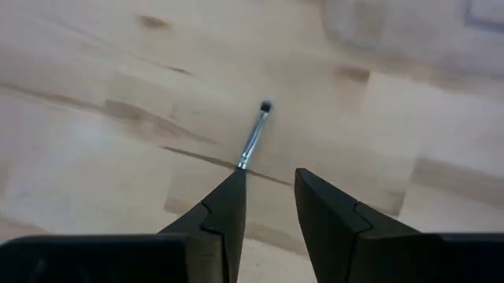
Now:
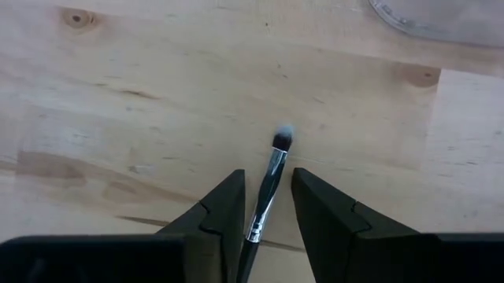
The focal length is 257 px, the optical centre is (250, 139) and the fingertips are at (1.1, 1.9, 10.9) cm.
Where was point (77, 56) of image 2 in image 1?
[147, 45]
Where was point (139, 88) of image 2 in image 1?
[182, 67]
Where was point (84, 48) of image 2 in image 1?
[152, 41]
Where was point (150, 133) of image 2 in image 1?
[185, 95]
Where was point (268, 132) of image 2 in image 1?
[258, 101]
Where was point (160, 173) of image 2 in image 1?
[189, 121]
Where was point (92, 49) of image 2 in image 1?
[157, 42]
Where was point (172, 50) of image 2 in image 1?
[205, 47]
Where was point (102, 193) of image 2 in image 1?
[152, 131]
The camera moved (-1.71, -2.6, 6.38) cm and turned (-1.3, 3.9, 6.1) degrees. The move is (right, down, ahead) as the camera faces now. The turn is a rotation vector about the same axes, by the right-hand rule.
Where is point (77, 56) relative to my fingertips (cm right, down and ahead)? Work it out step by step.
In image 1: (147, 45)
Lens distortion: small
Corrected for the turn = (147, 45) rotated by (1.3, -3.9, -6.1) degrees = (115, 48)
Parallax in x = 115 - 77 = 38 px
Pixels from centre = 115 - 250 = -135 px
Depth = (focal length * move right - pixels from centre * move ahead) / parallax = (257 * (-1.71) - (-135) * 6.38) / 38 = (-439.47 - (-861.3)) / 38 = 421.83 / 38 = 11.1 cm
Right of the camera = (x - centre x) * depth / focal length = (77 - 250) * 11.1 / 257 = -7.5 cm
Down from the camera = (y - centre y) * depth / focal length = (56 - 139) * 11.1 / 257 = -3.6 cm
Offset = (right, down, depth) - fingertips = (-7.5, -3.6, 11.1) - (1.1, 1.9, 10.9) = (-8.6, -5.5, 0.2) cm
Would closing now pinch that exact spot? no
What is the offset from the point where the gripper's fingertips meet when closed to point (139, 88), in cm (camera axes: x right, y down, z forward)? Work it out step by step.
In image 1: (182, 67)
Lens distortion: small
Corrected for the turn = (182, 67) rotated by (1.3, -3.9, -6.1) degrees = (155, 68)
Parallax in y = 68 - 88 = -20 px
Pixels from centre = 68 - 139 = -71 px
Depth = (focal length * move down - pixels from centre * move ahead) / parallax = (257 * (-2.6) - (-71) * 6.38) / (-20) = (-668.2 - (-452.98)) / (-20) = -215.22 / (-20) = 10.8 cm
Right of the camera = (x - centre x) * depth / focal length = (139 - 250) * 10.8 / 257 = -4.7 cm
Down from the camera = (y - centre y) * depth / focal length = (88 - 139) * 10.8 / 257 = -2.1 cm
Offset = (right, down, depth) - fingertips = (-4.7, -2.1, 10.8) - (1.1, 1.9, 10.9) = (-5.8, -4.0, -0.1) cm
Would closing now pinch that exact spot? no
